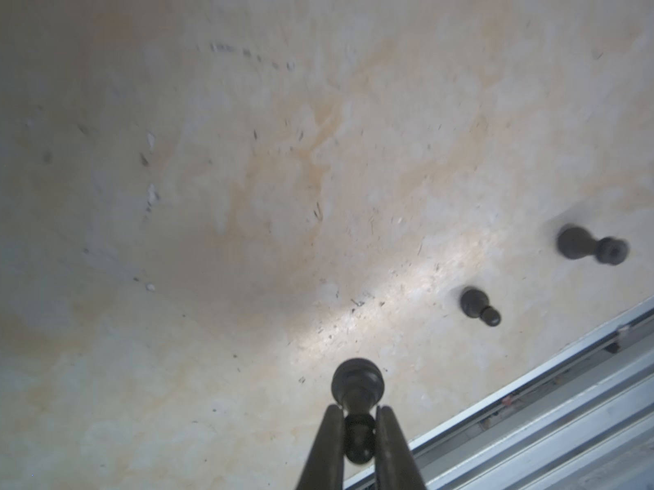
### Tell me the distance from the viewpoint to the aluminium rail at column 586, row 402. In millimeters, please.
About 162 millimetres.

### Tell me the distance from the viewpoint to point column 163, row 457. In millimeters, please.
About 160 millimetres.

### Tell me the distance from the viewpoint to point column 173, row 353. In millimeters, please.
About 148 millimetres.

